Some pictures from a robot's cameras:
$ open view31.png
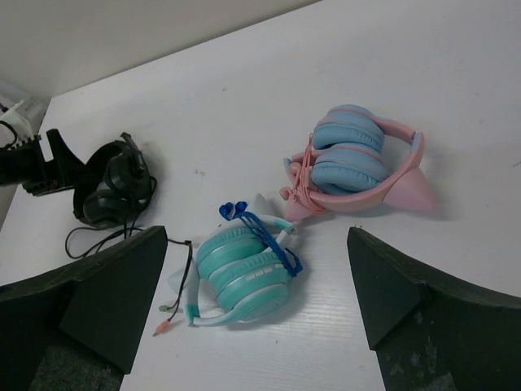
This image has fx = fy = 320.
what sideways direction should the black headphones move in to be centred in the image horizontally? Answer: Right
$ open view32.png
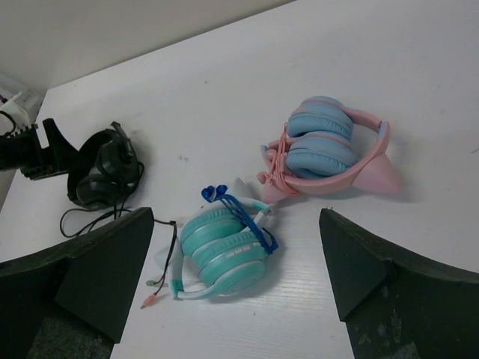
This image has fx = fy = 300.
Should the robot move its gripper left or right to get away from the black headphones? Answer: Right
